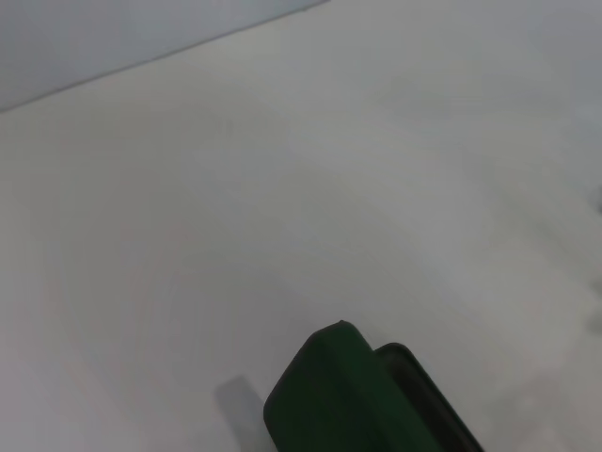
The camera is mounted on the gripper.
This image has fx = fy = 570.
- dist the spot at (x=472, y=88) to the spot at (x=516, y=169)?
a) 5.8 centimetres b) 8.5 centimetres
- b
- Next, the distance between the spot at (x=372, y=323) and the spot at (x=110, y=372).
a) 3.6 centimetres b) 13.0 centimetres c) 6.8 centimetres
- b
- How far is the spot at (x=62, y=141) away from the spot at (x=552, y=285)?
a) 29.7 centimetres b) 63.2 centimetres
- a
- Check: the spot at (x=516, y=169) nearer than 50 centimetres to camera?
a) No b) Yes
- b
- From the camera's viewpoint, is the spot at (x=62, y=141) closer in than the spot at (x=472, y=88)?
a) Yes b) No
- a
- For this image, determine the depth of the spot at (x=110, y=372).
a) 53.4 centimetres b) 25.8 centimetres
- b
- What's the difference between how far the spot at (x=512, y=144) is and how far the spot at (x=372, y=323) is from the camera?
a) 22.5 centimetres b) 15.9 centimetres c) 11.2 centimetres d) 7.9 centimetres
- c
